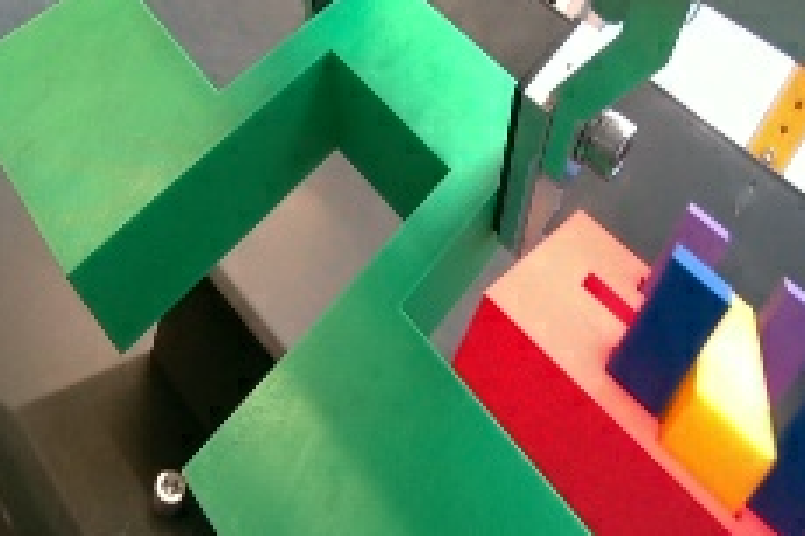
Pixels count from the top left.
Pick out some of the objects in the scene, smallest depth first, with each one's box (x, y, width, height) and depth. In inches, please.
- yellow block: [662, 298, 115, 213], 9.4 in
- blue block: [609, 245, 123, 172], 10.1 in
- purple block: [640, 203, 88, 91], 14.5 in

